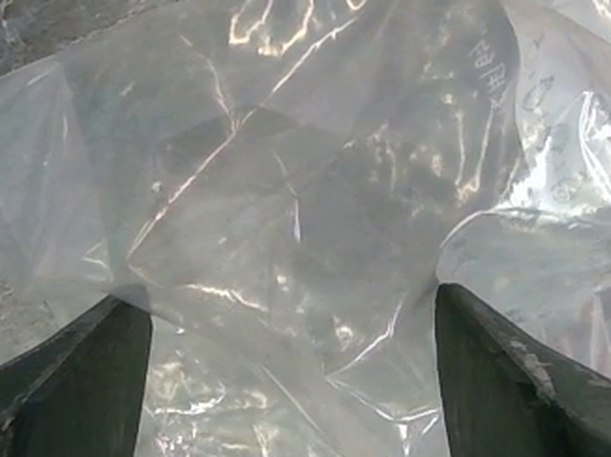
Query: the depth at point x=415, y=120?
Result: 21.2 centimetres
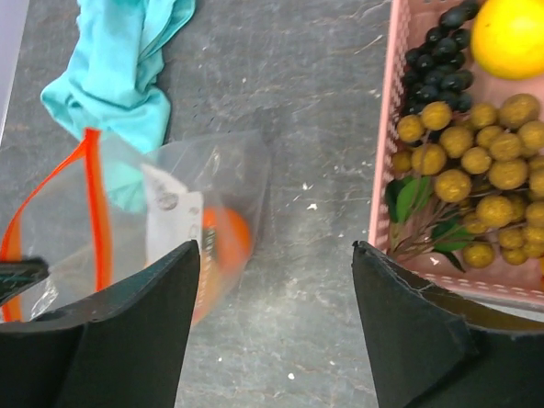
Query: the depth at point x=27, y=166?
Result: 62.4 centimetres
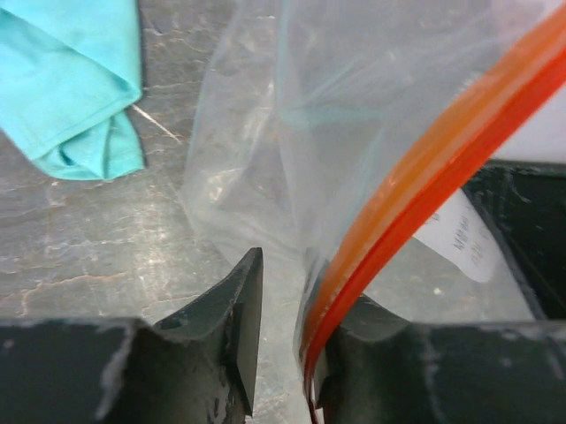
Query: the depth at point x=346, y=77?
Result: 30.3 centimetres
